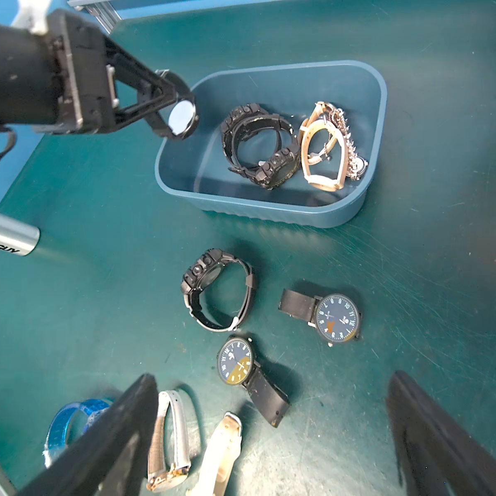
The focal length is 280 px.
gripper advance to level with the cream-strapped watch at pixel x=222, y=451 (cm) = 6.6
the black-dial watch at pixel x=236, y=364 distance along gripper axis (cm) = 12.7
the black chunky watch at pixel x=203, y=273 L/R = left
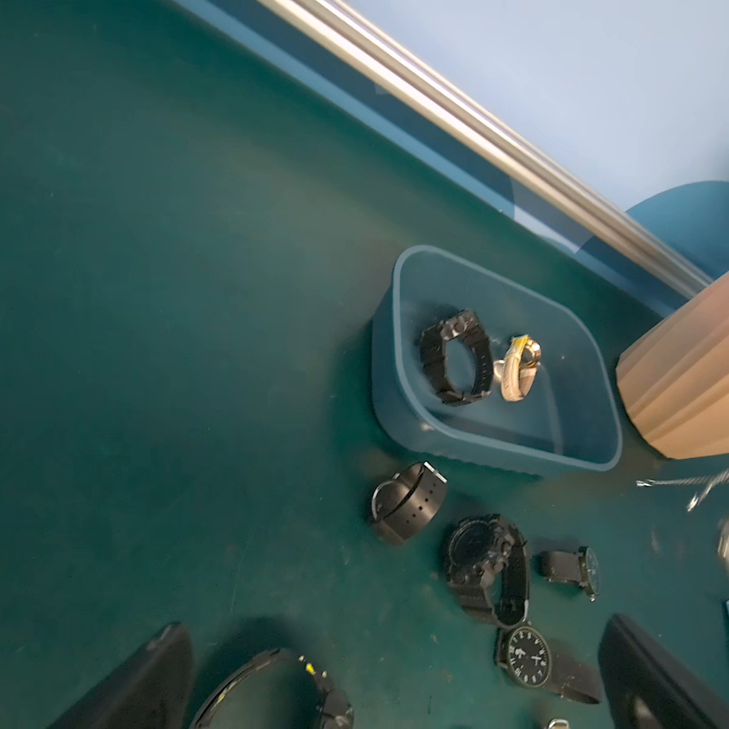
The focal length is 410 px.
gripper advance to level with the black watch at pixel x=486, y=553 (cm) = 13.5
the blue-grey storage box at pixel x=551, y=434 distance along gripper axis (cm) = 28.3
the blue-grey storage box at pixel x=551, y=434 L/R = right
